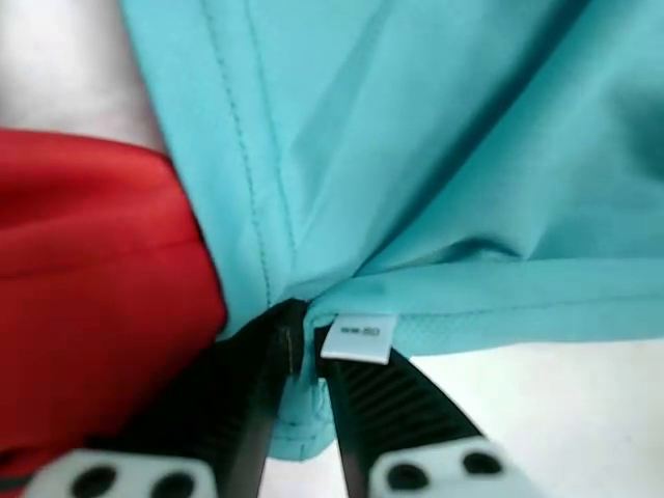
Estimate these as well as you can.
> How much is the distance from the spot at pixel (x=185, y=145) to the spot at pixel (x=471, y=213) in mm?
71 mm
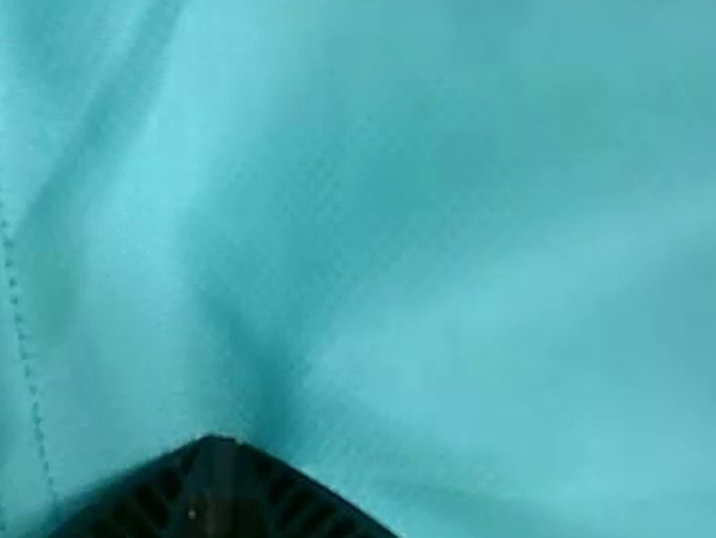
> How much is the distance from the spot at pixel (x=604, y=331) to the spot at pixel (x=241, y=2) in mm?
66 mm
